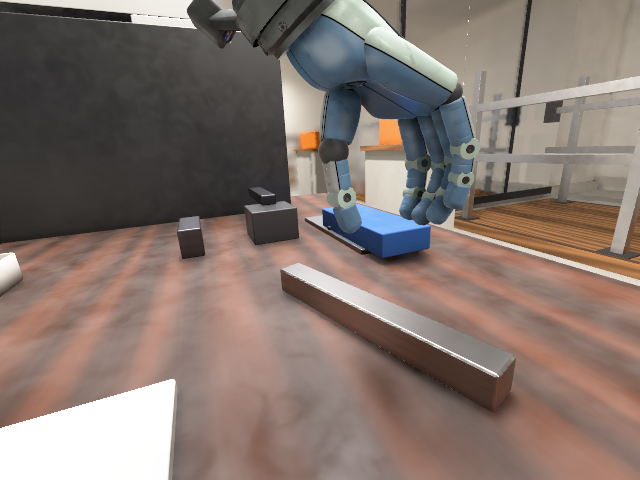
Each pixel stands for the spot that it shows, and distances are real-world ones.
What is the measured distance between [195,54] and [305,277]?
1.769 feet

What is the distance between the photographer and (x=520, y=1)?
11.348ft

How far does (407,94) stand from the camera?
0.153 meters

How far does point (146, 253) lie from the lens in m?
0.441

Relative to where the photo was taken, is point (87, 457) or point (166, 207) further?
point (166, 207)

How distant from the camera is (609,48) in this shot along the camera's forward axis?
443.8cm

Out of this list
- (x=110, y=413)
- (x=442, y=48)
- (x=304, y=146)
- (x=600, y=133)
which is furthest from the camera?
(x=600, y=133)

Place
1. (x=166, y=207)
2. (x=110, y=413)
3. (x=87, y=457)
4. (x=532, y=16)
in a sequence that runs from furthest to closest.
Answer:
(x=532, y=16) → (x=166, y=207) → (x=110, y=413) → (x=87, y=457)

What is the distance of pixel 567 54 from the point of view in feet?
12.923

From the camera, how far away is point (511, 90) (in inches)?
147.21

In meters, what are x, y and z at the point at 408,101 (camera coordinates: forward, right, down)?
(0.173, 0.051, -0.079)

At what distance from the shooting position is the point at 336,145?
179 millimetres

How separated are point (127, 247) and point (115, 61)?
0.337 metres

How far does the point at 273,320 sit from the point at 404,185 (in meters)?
1.972

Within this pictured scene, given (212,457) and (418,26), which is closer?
(212,457)

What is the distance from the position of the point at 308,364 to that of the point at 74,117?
616mm

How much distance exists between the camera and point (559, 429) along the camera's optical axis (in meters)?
0.146

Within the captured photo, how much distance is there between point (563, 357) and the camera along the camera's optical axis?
193 mm

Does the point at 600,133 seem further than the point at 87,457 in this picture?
Yes

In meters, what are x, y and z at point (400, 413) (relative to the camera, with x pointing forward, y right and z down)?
(0.159, 0.042, 0.091)

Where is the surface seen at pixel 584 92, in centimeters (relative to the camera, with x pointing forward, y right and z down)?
(211.1, 184.3, -102.8)

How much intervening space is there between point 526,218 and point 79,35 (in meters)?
3.646

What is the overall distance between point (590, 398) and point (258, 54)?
0.701 meters
